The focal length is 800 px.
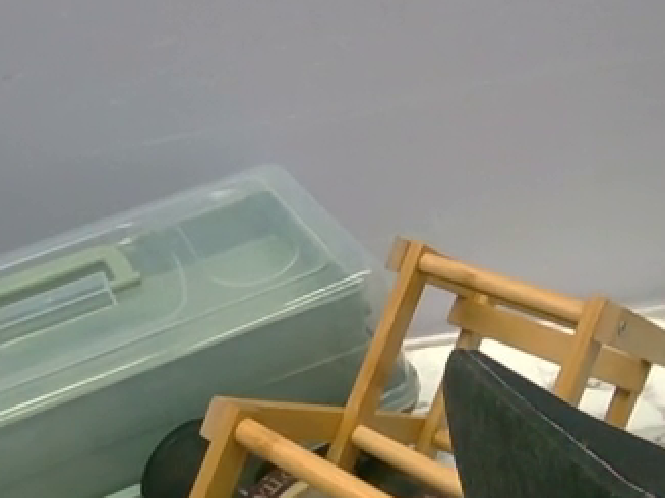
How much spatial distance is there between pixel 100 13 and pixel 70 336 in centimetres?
24.7

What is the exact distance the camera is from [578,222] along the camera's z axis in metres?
0.713

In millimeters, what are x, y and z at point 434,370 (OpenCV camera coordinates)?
(89, 109, 721)

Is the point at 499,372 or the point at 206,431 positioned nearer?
the point at 499,372

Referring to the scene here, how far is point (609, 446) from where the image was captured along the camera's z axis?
0.099 metres

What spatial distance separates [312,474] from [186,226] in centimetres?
27.7

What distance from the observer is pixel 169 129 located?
2.065ft

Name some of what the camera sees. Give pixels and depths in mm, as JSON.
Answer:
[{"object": "rack", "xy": [224, 421], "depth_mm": 373}]

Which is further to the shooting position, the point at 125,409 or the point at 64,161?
the point at 64,161

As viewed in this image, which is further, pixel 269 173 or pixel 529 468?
pixel 269 173

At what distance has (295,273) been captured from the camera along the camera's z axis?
0.509 meters

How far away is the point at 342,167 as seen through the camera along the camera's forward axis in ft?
2.176

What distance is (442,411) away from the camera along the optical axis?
540mm

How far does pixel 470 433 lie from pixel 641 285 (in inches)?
26.41

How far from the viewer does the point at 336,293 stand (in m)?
0.495

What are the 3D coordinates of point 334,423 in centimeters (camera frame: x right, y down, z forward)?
(0.0, 9.9, 45.0)

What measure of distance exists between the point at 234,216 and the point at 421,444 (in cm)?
20.5

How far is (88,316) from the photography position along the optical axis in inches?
19.56
